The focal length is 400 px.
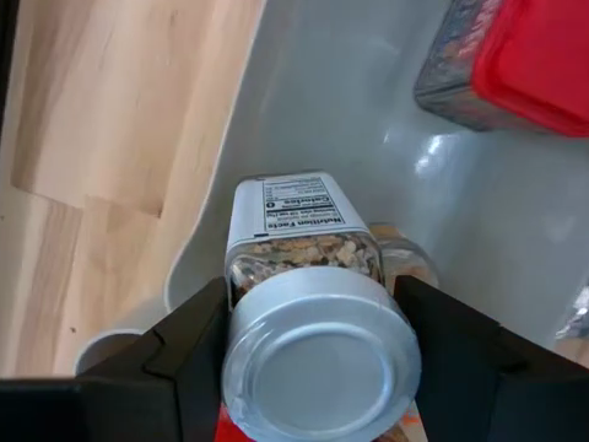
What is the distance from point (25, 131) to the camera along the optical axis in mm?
209

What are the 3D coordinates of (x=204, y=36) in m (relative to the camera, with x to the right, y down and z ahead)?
(-0.046, -0.093, 0.198)

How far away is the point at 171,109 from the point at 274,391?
166mm

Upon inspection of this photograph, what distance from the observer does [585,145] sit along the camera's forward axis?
15.7 cm

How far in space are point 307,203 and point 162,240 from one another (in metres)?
0.120

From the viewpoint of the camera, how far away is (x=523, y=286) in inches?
6.81

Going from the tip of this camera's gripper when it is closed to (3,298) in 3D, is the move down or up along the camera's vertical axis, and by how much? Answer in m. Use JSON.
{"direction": "down", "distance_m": 0.027}

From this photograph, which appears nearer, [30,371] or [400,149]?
[400,149]

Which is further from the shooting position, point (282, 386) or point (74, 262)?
point (74, 262)

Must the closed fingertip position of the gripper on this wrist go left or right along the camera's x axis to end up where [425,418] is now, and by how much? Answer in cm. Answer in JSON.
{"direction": "right", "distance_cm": 2.4}

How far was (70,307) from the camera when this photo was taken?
23.1 cm

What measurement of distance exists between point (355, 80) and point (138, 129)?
116 millimetres

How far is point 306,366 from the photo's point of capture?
82 millimetres

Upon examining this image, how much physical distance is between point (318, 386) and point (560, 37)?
11.9 centimetres

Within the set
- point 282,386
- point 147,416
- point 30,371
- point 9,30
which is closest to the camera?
point 147,416

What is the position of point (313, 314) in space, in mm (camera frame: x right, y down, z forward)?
(4, 19, 80)

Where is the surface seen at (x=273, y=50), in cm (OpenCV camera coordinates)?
(-1.1, -8.4, 19.7)

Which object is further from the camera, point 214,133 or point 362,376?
point 214,133

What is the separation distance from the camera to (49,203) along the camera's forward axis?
0.712 ft

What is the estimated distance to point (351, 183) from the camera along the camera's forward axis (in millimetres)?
212

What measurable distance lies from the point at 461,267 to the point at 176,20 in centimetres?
19.5

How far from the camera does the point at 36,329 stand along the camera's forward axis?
234 millimetres

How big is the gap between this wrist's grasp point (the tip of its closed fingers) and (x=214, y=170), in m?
0.108

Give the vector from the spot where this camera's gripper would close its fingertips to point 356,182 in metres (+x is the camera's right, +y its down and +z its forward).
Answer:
(0.028, -0.040, 0.102)

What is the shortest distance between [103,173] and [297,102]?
11.2 cm

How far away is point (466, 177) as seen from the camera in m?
0.211

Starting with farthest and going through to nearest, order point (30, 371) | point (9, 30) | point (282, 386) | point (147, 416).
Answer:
point (30, 371), point (9, 30), point (282, 386), point (147, 416)
